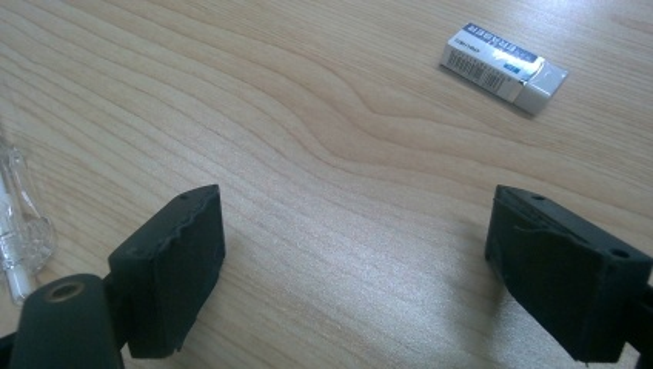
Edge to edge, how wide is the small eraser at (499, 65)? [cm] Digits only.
1.9
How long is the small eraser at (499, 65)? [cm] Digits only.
4.3
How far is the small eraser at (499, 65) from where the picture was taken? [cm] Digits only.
12.5
